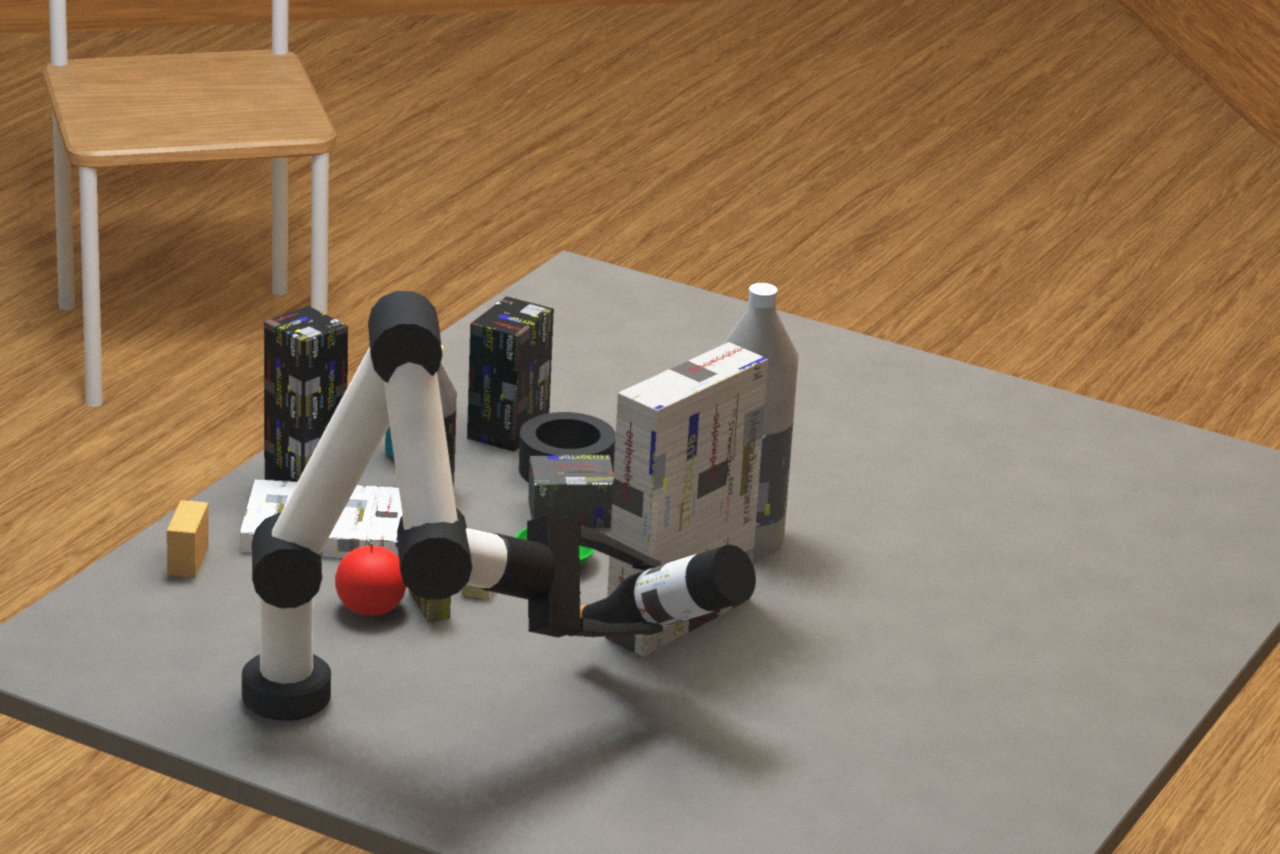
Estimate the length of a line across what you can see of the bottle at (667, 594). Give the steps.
Real span ≈ 5.8 cm
Edge pixels: (659, 566), (676, 621)
Span in pixels = √((676 − 659)² + (621 − 566)²) = 58 px
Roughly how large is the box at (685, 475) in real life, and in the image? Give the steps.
Real span ≈ 21.4 cm
Edge pixels: (679, 559), (694, 358)
Span in pixels = √((694 − 679)² + (559 − 358)²) = 202 px
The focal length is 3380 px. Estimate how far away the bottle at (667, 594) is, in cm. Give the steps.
Depth = focal length × real span ÷ span in pixels = 3380 × 5.8 ÷ 58 = 338.0 cm
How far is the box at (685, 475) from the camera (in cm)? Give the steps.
Depth = focal length × real span ÷ span in pixels = 3380 × 21.4 ÷ 202 = 358.1 cm
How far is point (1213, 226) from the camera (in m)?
6.538
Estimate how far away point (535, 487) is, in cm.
378.0
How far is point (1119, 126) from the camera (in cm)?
697.6
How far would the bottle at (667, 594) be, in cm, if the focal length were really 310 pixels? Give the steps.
Depth = focal length × real span ÷ span in pixels = 310 × 5.8 ÷ 58 = 31.0 cm
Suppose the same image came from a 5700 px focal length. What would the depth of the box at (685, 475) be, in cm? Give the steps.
Depth = focal length × real span ÷ span in pixels = 5700 × 21.4 ÷ 202 = 603.9 cm
